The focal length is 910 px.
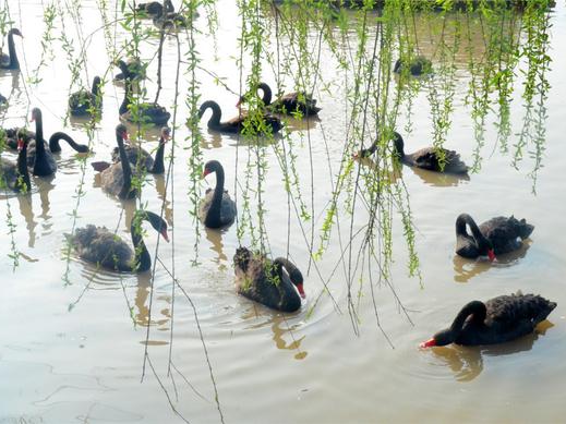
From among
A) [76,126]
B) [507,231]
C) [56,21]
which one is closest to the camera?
[507,231]

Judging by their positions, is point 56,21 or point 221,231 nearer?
point 221,231

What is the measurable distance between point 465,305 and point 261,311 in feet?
5.04

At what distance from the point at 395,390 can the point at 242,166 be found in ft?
15.8

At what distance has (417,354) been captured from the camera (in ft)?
21.0

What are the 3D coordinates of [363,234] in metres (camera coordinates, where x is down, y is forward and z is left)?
(0.21, 8.43, -0.75)

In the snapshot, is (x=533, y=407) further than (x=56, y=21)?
No

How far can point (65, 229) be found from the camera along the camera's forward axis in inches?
338

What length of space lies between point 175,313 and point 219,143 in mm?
5120

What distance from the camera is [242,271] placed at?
727 centimetres

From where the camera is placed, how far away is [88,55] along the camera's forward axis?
1545 centimetres

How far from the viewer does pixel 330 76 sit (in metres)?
14.1

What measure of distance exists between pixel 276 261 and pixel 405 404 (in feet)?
5.14

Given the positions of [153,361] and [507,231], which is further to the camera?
[507,231]

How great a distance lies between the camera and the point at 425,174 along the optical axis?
10429 mm

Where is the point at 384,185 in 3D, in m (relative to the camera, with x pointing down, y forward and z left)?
(-0.11, 3.85, -0.43)

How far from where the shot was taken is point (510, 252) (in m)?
8.20

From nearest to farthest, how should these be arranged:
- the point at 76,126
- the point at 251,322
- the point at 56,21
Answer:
the point at 251,322 < the point at 76,126 < the point at 56,21

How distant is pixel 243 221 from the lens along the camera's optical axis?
13.5 feet

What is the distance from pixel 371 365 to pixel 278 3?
45.7ft

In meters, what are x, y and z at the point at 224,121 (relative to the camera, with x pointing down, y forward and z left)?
(-1.29, 13.00, 0.84)

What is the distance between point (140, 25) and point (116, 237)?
3.25 feet

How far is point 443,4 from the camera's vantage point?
148 inches
